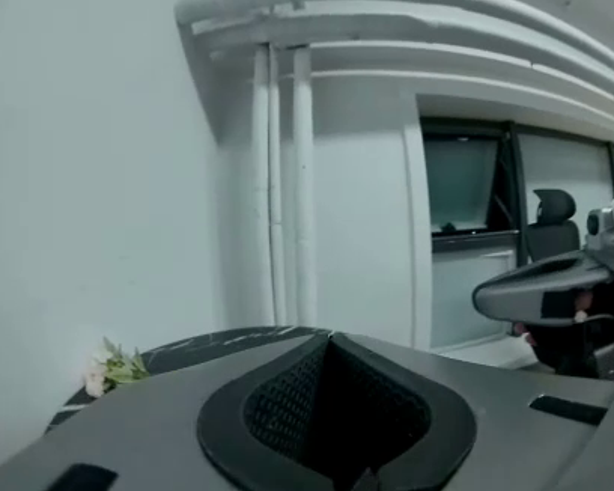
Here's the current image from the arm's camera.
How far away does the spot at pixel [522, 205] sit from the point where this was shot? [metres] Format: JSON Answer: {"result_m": 1.224}
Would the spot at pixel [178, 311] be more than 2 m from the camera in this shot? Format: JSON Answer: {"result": false}
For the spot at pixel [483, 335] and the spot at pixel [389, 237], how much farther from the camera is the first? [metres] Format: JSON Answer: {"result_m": 0.292}
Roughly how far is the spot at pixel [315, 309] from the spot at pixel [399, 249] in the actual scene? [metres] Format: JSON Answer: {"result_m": 0.522}
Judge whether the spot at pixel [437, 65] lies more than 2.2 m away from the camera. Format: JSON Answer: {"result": false}
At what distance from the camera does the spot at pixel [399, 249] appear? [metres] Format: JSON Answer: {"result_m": 1.109}
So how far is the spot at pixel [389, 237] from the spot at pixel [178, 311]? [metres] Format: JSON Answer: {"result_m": 1.000}
